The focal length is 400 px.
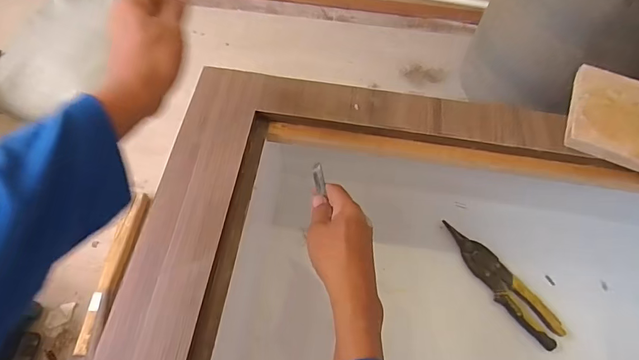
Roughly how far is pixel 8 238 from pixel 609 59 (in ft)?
2.455

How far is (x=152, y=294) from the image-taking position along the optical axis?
15.72 inches

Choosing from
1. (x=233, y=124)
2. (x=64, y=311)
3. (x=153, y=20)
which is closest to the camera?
(x=153, y=20)

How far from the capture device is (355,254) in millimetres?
406

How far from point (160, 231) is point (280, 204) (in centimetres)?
28.9

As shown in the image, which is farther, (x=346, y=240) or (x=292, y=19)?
(x=292, y=19)

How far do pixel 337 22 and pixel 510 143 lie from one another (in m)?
0.619

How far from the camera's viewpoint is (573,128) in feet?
1.605

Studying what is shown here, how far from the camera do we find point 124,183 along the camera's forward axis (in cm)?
33.3

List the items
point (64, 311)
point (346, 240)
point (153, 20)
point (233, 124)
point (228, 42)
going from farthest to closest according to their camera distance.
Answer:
point (228, 42), point (64, 311), point (233, 124), point (346, 240), point (153, 20)

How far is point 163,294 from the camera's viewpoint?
0.400 metres

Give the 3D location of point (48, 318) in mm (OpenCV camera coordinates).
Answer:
(-417, 213, 611)

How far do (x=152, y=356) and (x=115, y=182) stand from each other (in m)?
0.171

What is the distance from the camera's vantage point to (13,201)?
0.246 meters

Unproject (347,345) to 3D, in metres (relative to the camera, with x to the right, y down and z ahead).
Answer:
(0.026, 0.151, 0.361)

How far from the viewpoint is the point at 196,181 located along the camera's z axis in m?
0.461

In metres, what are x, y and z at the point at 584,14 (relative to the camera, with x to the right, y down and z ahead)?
(0.379, -0.236, 0.569)

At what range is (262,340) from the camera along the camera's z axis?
1.934 ft

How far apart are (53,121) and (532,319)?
66.6cm

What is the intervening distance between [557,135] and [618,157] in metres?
0.071

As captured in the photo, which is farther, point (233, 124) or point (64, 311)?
point (64, 311)

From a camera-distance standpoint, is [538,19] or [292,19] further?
[292,19]

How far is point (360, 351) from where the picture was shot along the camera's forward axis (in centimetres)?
35.6
